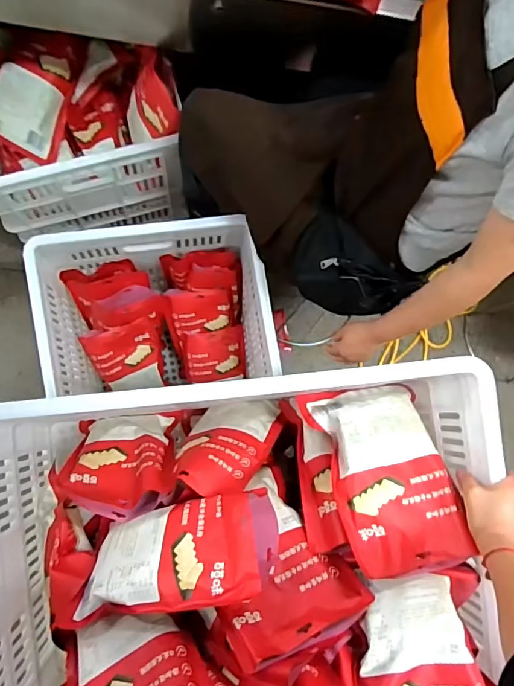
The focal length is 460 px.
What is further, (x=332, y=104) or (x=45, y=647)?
(x=332, y=104)

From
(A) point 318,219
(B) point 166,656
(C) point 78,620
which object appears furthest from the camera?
(A) point 318,219

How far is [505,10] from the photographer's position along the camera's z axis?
519mm

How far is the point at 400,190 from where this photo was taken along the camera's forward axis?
67.5 centimetres

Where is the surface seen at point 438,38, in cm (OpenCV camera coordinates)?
(20.7, -33.7, 58.3)

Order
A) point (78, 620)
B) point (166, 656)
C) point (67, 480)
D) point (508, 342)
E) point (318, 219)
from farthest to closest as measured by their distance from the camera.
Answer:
1. point (508, 342)
2. point (318, 219)
3. point (67, 480)
4. point (78, 620)
5. point (166, 656)

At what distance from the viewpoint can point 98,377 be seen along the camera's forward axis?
1191 millimetres

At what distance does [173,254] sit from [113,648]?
2.603 feet

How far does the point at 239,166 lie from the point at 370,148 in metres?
0.263

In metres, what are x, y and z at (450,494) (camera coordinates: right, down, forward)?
(0.252, 0.202, 0.579)

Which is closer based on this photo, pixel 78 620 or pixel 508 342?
pixel 78 620

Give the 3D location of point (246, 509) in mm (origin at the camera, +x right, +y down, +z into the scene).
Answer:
(-13, 210, 545)

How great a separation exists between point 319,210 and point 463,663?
0.679 meters

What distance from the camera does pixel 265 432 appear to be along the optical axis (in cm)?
72.8

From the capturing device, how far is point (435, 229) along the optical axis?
2.270 feet

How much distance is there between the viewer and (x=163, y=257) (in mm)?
1089

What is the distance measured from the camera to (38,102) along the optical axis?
3.515 ft

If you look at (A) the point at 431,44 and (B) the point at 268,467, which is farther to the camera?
(B) the point at 268,467

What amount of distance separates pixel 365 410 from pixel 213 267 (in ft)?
1.935

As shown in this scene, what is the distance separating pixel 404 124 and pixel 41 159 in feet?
2.670

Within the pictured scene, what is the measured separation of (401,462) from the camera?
59.8 cm

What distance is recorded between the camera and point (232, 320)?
1.190m

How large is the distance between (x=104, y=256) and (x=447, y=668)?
97.5 cm
